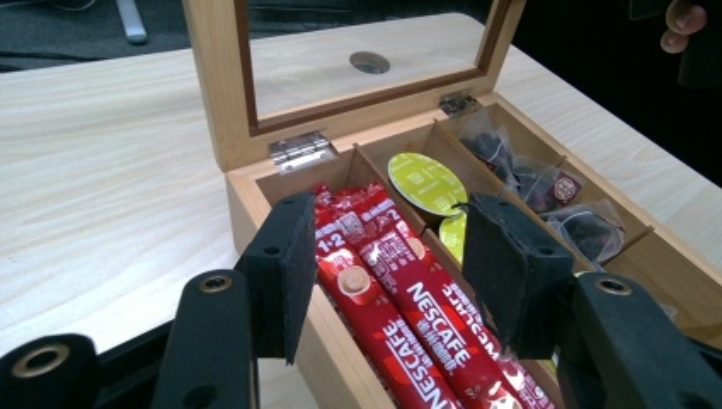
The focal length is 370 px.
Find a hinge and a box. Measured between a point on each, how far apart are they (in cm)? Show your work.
Hinge: at (297, 152), depth ≈ 22.0 cm
Box: at (346, 96), depth ≈ 23.4 cm
Difference in the image plane ≈ 4.7 cm
Depth difference = 23.4 - 22.0 = 1.4 cm
Straight-line distance = √(difference in the image plane² + depth difference²) = √(4.7² + 1.4²) = 4.9 cm
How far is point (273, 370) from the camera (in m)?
0.212
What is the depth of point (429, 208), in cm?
20.8
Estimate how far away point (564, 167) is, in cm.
26.6
